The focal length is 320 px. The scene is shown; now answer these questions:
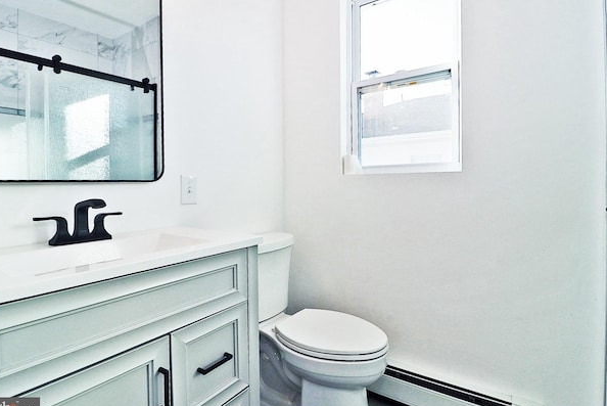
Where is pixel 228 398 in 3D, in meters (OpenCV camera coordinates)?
(-0.23, 0.59, 0.96)

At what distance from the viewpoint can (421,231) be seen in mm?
1501

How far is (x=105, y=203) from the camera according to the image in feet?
3.62

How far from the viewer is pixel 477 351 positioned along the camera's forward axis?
1.39m

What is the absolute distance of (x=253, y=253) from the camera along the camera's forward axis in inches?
41.6

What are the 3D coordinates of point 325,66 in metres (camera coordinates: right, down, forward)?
(0.12, -0.74, 1.74)

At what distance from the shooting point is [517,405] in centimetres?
128

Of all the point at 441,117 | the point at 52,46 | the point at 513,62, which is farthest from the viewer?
the point at 441,117

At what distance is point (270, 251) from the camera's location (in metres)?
1.47

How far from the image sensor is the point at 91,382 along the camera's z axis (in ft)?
2.16

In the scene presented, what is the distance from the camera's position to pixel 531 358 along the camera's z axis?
129 centimetres

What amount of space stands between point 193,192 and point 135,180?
25 cm

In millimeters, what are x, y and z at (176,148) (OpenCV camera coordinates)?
(-536, -228, 1339)

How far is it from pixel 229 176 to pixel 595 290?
60.5 inches

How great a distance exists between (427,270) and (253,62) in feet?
4.48

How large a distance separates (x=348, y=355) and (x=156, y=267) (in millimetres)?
790

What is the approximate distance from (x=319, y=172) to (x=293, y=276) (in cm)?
63

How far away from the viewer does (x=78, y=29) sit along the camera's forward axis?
107cm

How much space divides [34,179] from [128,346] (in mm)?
630

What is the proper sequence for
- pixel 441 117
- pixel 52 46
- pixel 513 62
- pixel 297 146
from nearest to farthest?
pixel 52 46 < pixel 513 62 < pixel 441 117 < pixel 297 146

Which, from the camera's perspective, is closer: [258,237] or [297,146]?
[258,237]

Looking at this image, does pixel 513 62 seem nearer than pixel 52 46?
No
